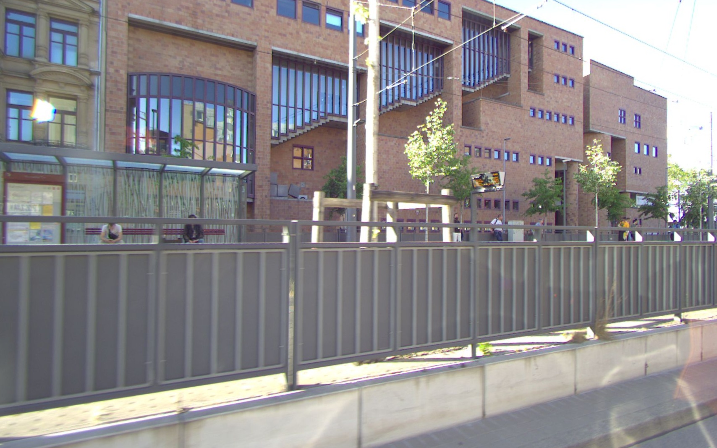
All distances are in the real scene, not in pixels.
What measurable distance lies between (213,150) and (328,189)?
726 cm

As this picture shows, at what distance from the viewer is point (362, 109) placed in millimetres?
3540

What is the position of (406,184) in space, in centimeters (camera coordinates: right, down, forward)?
(386, -307, 3295)

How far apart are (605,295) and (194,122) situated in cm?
2951

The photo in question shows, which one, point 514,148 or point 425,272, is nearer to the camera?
point 425,272

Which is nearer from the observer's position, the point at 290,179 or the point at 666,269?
the point at 666,269

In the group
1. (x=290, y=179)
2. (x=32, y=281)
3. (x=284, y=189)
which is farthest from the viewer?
(x=290, y=179)

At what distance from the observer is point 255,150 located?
27.0 meters

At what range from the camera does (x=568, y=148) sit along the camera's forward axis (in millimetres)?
42939

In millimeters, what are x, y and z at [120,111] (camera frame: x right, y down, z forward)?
(-13488, -6113, 23338)

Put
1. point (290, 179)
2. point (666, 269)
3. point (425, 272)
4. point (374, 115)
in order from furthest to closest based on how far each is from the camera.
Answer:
point (290, 179) > point (666, 269) > point (374, 115) > point (425, 272)

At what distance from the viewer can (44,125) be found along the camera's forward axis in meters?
21.7

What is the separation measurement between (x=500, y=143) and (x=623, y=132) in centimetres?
2753

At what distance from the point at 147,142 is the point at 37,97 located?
677cm

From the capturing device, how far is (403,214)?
32.7 meters

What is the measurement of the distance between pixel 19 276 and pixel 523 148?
39168 mm

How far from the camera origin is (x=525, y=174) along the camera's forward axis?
130 feet

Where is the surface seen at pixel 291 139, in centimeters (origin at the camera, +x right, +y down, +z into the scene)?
(-521, -629, 3199)

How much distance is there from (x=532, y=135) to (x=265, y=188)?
2716cm

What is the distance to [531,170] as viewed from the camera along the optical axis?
4007 centimetres

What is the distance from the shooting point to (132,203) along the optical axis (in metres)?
12.3

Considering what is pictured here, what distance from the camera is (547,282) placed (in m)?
3.49

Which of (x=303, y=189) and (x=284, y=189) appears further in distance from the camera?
(x=303, y=189)
